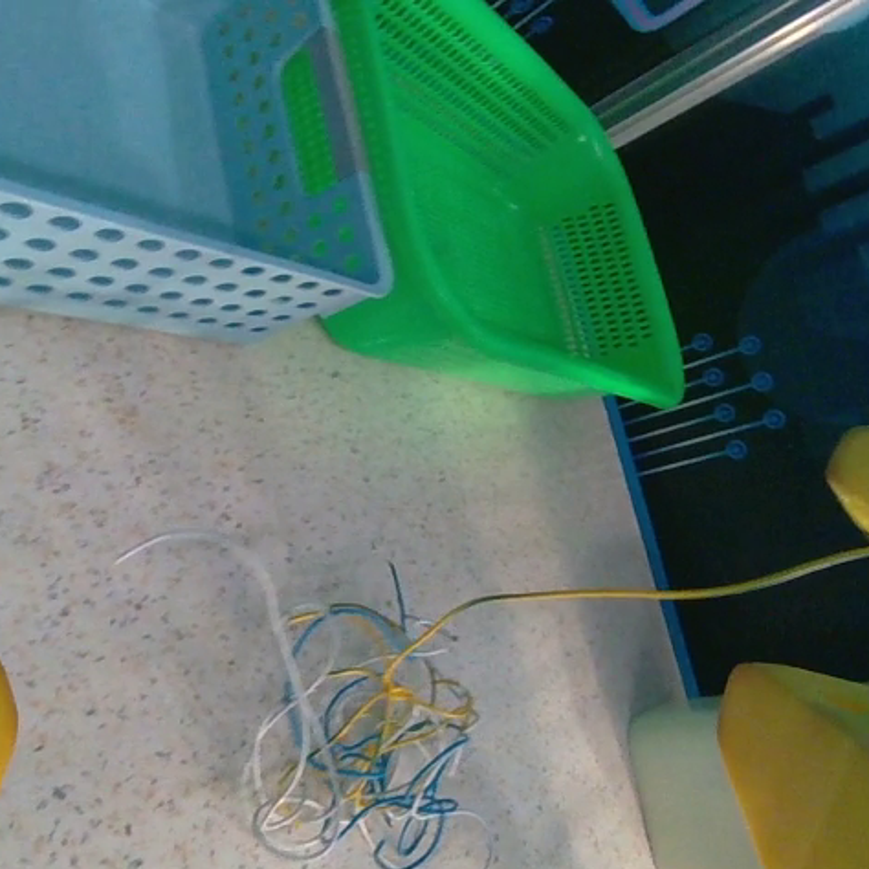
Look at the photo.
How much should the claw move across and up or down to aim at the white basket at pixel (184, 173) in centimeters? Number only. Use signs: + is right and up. [-9.1, +3.0]
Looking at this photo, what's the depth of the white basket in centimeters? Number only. 35.4
